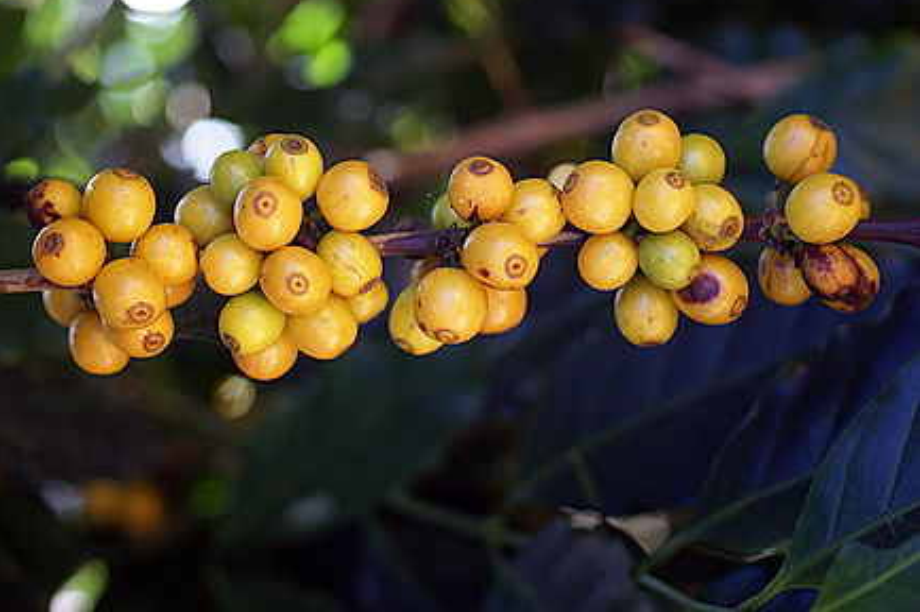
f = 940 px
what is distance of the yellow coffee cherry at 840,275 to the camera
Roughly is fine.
roughly 17 cm
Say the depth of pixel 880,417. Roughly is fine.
roughly 18 cm
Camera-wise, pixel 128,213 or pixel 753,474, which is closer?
pixel 128,213
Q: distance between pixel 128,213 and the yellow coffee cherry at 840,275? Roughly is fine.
roughly 13 cm
